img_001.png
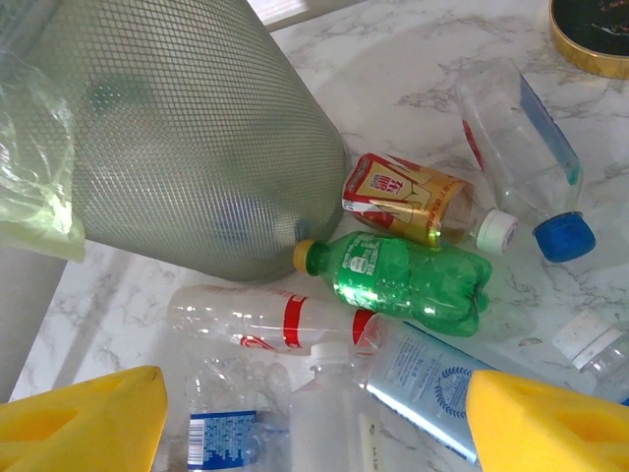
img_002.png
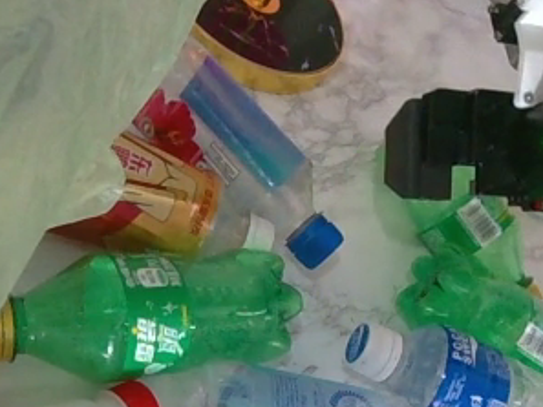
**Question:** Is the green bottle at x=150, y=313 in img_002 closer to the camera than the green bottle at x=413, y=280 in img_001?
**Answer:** no

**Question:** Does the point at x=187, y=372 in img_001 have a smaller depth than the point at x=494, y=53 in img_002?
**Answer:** yes

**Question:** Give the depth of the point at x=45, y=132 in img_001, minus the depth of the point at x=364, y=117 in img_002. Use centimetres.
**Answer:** -39.8

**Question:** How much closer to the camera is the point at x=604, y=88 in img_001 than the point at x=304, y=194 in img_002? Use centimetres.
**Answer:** 17.5

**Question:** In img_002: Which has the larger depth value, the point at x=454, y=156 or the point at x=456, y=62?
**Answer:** point at x=456, y=62

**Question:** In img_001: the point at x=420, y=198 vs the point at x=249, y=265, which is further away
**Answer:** point at x=249, y=265

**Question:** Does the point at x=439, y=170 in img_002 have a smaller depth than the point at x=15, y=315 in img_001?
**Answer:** yes

